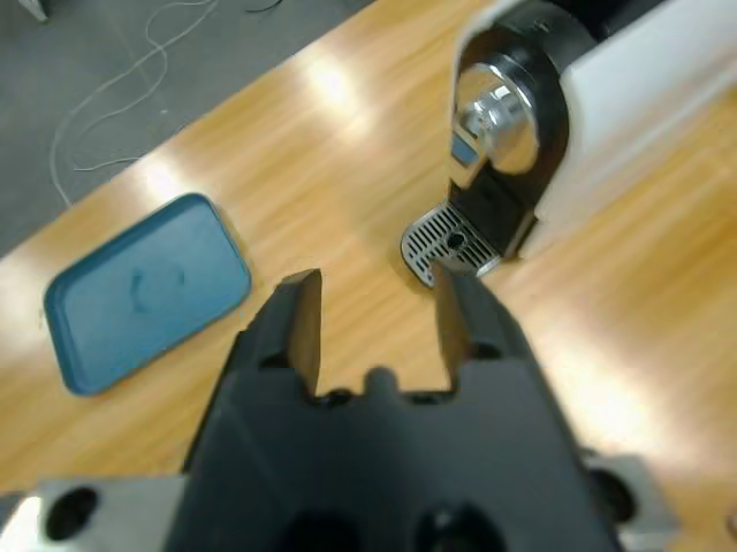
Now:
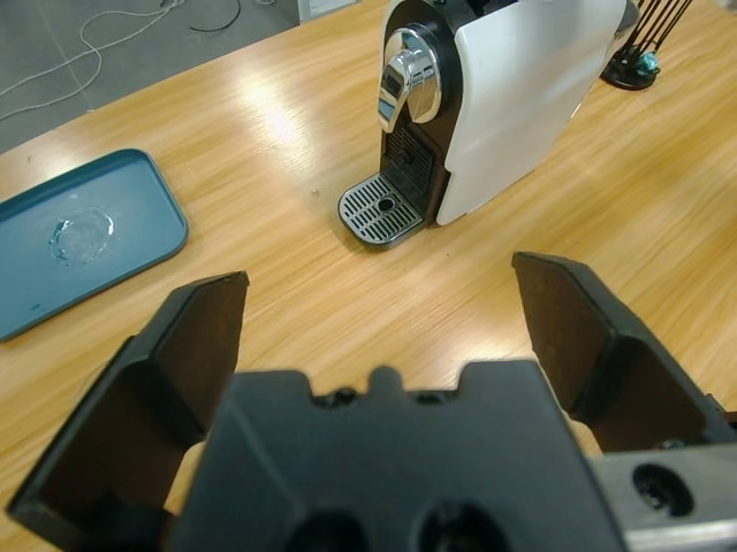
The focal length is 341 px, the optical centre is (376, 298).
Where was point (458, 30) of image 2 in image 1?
[567, 69]
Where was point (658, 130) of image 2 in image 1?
out of view
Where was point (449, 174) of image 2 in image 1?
[539, 220]
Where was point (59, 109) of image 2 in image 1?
[136, 114]
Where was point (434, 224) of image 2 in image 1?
[515, 259]
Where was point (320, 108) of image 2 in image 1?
[382, 117]
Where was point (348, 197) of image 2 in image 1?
[411, 234]
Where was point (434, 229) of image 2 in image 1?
[515, 263]
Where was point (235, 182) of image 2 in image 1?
[293, 219]
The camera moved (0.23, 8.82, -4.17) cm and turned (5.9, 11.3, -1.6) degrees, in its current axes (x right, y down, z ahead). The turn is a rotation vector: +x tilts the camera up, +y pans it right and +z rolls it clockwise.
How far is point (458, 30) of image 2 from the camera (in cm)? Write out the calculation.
Same point in image 1: (567, 69)
Lens distortion: small
Without the rotation = (567, 69) rotated by (-5.9, -11.3, 1.6) degrees = (483, 136)
Disparity in y = 136 - 30 = 106 px
Pixels from centre = 136 - 298 = -162 px
Depth = (focal length * move down - pixels from centre * move ahead) / disparity = (341 * 8.82 - (-162) * (-4.17)) / 106 = (3007.62 - 675.54) / 106 = 2332.08 / 106 = 22.0 cm
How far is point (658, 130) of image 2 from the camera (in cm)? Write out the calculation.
Same point in image 1: out of view, so can't triangulate
Depth: about 49.3 cm
